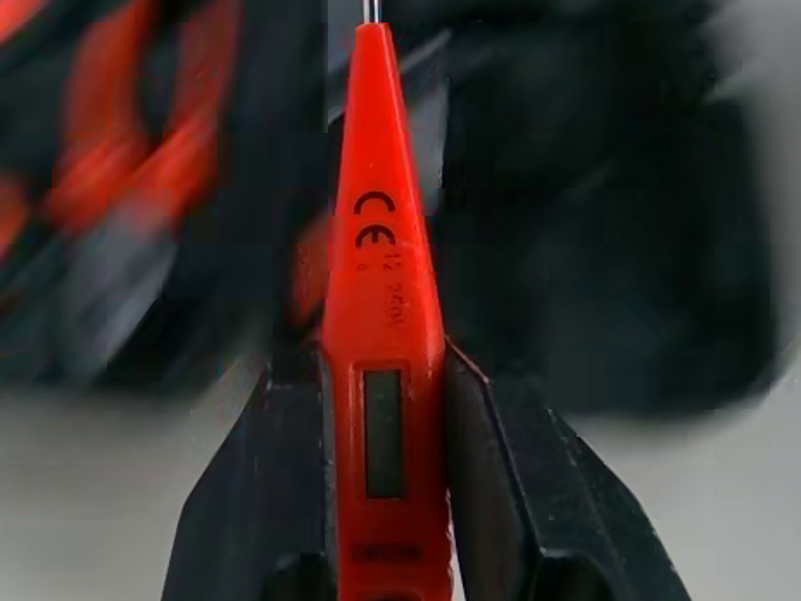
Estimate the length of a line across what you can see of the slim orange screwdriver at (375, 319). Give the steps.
Actual size ~ 1.6 cm
Edge pixels: (322, 321), (441, 317)
Size in the image = sqrt((441 - 322)**2 + (321 - 317)**2) = 119 px
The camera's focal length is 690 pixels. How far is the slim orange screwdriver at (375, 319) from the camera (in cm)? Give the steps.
Distance = focal length * actual size / size in the image = 690 * 1.6 / 119 = 9.3 cm
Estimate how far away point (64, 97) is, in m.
0.221
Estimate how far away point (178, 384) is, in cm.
18.2
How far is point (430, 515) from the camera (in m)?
0.087
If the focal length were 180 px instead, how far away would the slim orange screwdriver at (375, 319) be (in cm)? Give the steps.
Distance = focal length * actual size / size in the image = 180 * 1.6 / 119 = 2.4 cm
